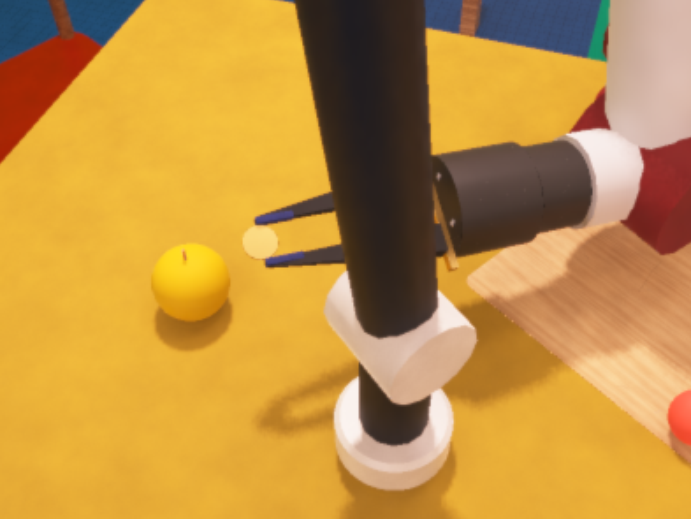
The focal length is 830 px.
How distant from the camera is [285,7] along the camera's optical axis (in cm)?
94.4

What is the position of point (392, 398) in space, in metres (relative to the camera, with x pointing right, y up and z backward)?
(0.026, -0.078, -0.465)

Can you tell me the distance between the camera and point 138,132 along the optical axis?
2.652 ft

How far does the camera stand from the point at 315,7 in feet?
0.94

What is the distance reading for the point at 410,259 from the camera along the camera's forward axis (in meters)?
0.40

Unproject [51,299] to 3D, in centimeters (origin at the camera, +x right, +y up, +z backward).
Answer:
(-23.8, -3.3, -67.7)

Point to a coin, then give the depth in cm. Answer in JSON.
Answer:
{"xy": [259, 241], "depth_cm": 54.6}

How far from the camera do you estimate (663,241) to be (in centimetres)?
60.0

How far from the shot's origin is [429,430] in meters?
0.56

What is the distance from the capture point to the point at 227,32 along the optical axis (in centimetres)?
91.4

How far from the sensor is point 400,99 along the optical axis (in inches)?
12.50
